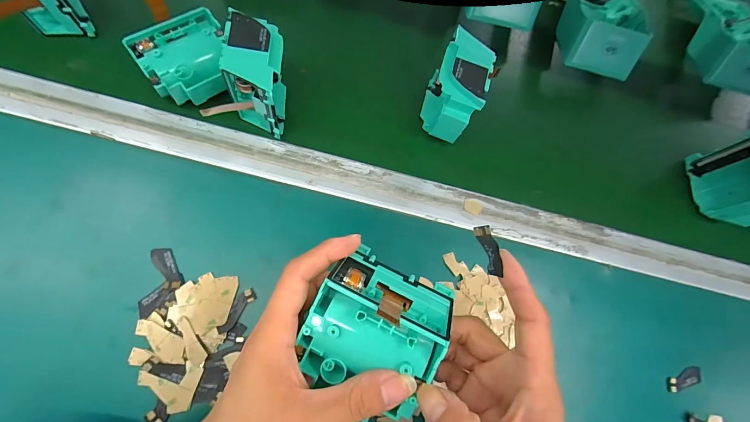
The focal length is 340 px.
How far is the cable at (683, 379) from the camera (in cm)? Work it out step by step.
Endpoints: (666, 387), (701, 371)
Physical span ≈ 3.5 cm
Span in the image = √((701 − 666)² + (387 − 371)²) = 38 px
Depth = focal length × physical span / span in the image = 340 × 3.5 / 38 = 31.3 cm
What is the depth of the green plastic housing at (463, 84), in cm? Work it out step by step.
Endpoints: (482, 42), (435, 137)
Physical span ≈ 9.9 cm
Span in the image = √((482 − 435)² + (137 − 42)²) = 106 px
Depth = focal length × physical span / span in the image = 340 × 9.9 / 106 = 31.8 cm
